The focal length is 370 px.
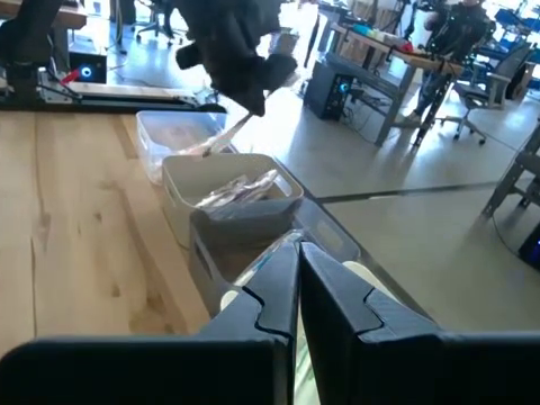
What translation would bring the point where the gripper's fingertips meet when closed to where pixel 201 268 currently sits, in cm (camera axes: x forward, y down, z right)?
(32.7, 6.1, -9.1)

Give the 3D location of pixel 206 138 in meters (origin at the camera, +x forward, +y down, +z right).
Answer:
(0.760, -0.132, -0.132)

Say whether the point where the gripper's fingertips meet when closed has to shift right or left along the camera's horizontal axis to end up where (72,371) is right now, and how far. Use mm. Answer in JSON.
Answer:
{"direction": "left", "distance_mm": 29}

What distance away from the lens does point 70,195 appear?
55.1 cm

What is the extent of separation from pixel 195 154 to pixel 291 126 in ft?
9.651

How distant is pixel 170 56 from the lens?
413.1 cm

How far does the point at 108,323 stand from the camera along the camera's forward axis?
1.293 ft

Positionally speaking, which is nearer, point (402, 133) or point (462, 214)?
point (462, 214)

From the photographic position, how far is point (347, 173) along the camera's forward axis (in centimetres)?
287.8

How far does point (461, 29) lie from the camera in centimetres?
335.9

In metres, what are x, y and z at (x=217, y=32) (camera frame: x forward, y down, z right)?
(0.392, -0.184, -0.056)

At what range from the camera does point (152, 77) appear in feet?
11.173

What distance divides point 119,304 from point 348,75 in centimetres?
365.3

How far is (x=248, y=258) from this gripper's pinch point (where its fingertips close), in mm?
429

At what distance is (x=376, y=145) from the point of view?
351.8cm

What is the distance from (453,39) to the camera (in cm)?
338.3

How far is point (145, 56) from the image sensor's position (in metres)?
3.903

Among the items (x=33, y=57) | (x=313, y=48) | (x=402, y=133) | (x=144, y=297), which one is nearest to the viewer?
(x=144, y=297)

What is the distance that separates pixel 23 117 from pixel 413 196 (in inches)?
103.59

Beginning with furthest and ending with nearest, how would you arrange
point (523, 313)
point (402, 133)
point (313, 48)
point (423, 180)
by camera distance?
point (313, 48)
point (402, 133)
point (423, 180)
point (523, 313)

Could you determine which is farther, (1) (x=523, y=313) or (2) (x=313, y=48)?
(2) (x=313, y=48)

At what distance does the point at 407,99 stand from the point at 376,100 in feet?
1.299

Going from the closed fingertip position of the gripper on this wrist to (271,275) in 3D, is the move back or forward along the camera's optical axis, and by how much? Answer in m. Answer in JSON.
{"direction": "back", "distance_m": 0.028}

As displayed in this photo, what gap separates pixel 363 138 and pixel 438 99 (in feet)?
2.886

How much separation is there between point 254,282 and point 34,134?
74.3cm

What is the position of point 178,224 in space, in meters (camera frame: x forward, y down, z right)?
(0.512, 0.030, -0.128)

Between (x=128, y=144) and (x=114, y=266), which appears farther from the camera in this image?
(x=128, y=144)
